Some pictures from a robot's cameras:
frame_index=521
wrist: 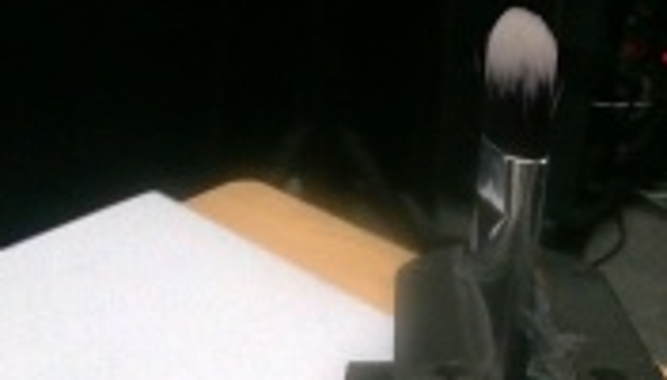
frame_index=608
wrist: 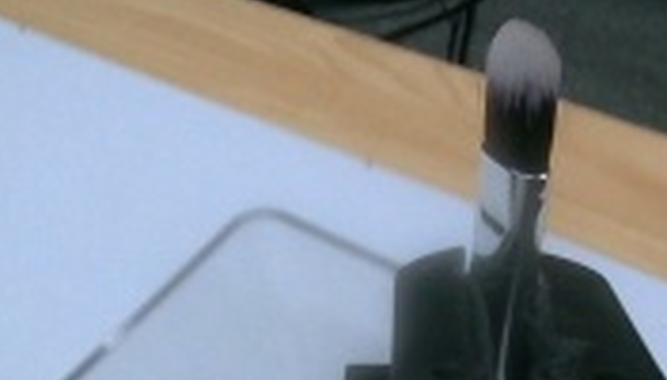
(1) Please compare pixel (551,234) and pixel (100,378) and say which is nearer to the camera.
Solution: pixel (100,378)
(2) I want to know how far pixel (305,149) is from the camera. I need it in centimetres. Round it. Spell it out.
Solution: thirty-three centimetres
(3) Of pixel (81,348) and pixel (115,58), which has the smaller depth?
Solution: pixel (81,348)
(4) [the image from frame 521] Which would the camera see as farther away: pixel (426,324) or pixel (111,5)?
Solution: pixel (111,5)
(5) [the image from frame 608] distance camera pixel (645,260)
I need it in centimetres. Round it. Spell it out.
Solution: twenty-nine centimetres
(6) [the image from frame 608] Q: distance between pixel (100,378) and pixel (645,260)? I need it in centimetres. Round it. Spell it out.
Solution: nineteen centimetres
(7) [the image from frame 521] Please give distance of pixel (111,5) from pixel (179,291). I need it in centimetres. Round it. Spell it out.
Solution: eighty-eight centimetres
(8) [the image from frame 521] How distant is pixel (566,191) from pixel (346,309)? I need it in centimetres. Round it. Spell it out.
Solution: one hundred twenty-seven centimetres
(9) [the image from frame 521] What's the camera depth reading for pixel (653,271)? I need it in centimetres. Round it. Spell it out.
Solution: one hundred seventy-eight centimetres
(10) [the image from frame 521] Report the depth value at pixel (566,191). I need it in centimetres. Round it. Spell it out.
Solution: one hundred seventy-one centimetres
